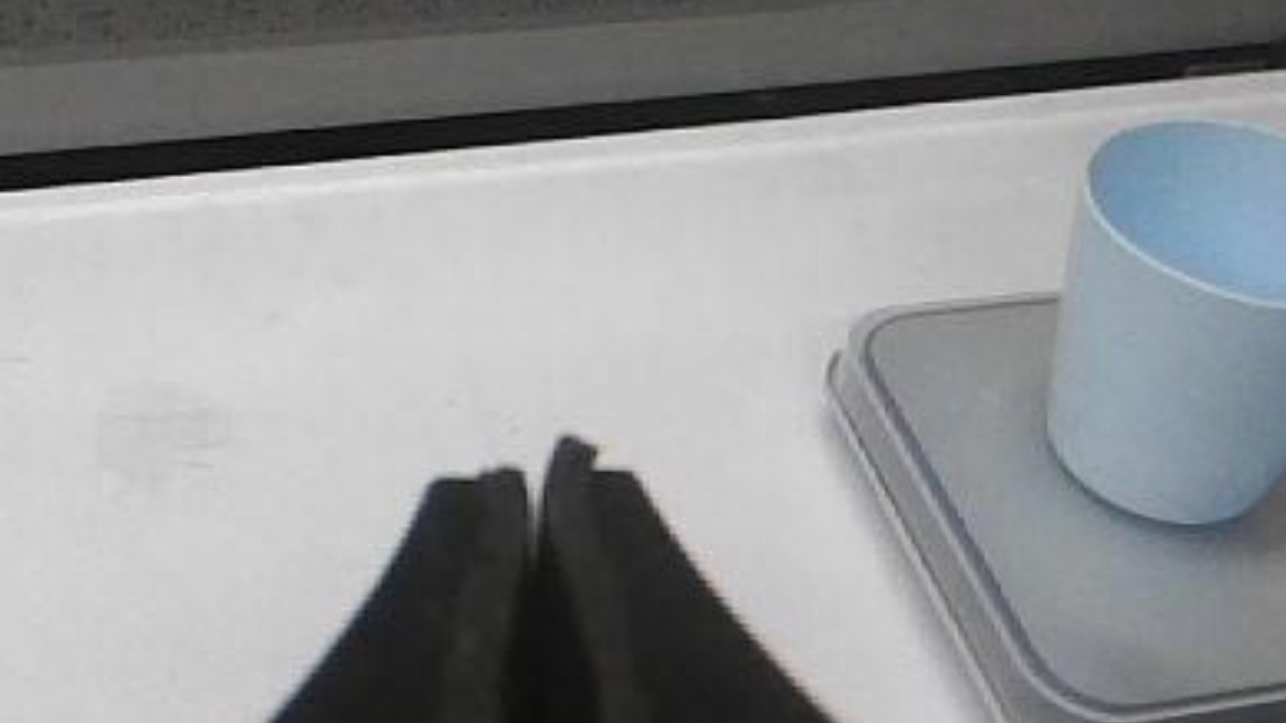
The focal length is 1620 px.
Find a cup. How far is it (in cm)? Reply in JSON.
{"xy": [1171, 426], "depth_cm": 39.5}
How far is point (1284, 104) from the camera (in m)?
0.65
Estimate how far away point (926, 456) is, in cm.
43.9
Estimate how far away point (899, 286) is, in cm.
55.2
